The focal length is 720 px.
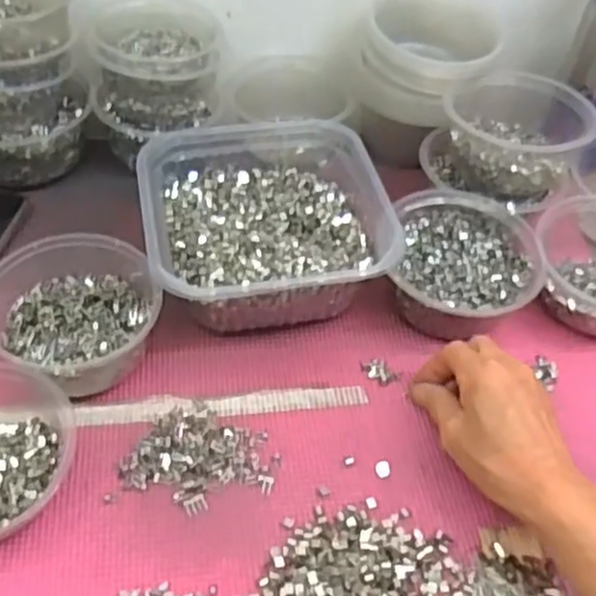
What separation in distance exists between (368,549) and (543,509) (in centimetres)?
10.0

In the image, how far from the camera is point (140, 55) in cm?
58.6

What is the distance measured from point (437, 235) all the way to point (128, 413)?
0.260 meters

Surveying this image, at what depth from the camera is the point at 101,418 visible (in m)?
0.473

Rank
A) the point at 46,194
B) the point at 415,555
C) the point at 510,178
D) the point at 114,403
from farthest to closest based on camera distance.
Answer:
the point at 46,194, the point at 510,178, the point at 114,403, the point at 415,555

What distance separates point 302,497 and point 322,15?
43.8cm

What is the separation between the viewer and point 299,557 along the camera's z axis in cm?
41.5

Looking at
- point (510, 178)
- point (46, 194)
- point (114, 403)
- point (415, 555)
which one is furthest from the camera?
point (46, 194)

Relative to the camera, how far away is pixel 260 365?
511 millimetres

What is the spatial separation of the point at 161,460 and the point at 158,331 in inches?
4.01

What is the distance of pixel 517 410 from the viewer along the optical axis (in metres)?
0.414

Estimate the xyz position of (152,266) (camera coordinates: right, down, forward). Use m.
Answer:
(-0.095, -0.021, 0.469)

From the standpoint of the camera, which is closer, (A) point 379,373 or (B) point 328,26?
(A) point 379,373

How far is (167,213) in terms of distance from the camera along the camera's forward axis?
0.537m

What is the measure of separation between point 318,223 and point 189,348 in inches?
5.51

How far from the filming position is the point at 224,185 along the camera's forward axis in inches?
22.15

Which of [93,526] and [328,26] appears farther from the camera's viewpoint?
[328,26]

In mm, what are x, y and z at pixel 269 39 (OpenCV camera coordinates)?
(-27, -239, 663)

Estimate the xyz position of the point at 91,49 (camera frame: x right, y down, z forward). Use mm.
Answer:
(-166, -200, 573)

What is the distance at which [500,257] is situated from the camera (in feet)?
1.743

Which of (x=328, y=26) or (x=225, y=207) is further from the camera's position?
(x=328, y=26)

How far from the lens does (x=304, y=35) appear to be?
0.666 meters

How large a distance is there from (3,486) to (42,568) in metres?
0.051
